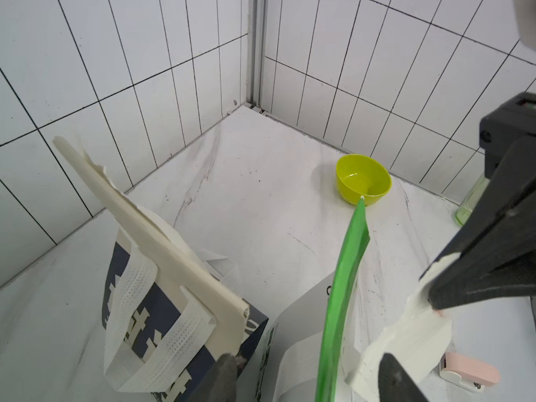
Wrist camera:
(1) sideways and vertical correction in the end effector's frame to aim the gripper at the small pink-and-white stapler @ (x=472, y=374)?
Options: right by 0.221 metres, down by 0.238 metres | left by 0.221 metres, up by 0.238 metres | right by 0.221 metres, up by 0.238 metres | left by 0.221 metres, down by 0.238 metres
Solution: right by 0.221 metres, down by 0.238 metres
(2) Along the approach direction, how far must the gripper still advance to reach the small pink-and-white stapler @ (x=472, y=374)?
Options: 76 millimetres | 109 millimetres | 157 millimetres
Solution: 157 millimetres
